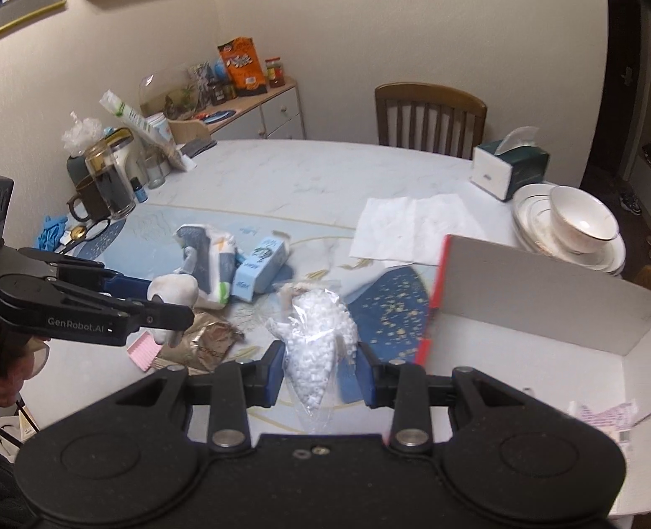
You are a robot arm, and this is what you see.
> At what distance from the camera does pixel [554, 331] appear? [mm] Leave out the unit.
254
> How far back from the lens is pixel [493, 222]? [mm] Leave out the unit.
422
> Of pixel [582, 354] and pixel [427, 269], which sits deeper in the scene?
pixel [427, 269]
